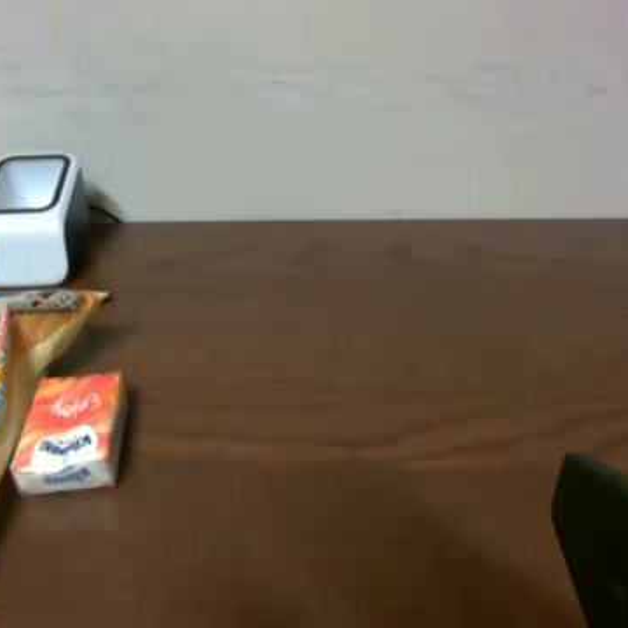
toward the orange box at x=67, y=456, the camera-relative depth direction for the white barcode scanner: closer
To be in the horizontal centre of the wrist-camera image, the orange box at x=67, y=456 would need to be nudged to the right.
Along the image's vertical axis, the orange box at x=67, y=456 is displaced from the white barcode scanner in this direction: down.
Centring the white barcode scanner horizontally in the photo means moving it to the right.
